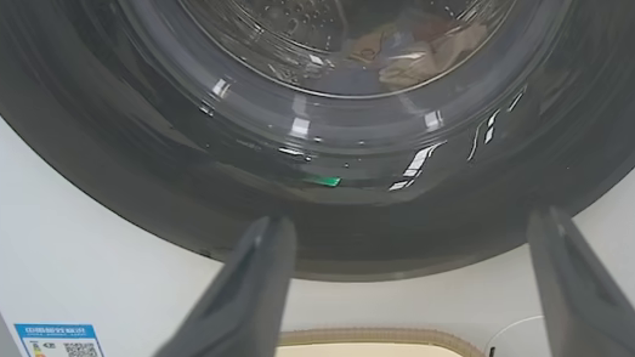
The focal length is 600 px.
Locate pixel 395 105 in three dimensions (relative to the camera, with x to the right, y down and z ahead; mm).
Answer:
(57, -52, 425)

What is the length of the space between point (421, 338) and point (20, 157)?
1.105 ft

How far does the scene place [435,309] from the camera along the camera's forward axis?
523mm

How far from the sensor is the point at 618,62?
13.35 inches

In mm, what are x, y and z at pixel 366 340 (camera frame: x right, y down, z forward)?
(43, 138, 516)

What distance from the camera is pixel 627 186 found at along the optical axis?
438 mm

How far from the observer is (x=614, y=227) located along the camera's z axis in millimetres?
463

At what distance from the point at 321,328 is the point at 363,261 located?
12.5 centimetres

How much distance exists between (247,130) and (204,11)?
86mm

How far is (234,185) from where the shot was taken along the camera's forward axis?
41.8 centimetres

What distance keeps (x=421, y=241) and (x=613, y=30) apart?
0.635ft

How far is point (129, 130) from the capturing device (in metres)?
0.403

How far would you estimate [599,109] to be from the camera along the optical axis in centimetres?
35.8

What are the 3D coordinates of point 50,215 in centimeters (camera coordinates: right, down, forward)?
(-19.5, 2.7, 48.3)

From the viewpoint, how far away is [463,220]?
0.411 meters

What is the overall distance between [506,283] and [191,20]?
1.088ft

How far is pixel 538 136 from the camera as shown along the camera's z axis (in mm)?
379

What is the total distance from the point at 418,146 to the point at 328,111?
0.070 meters
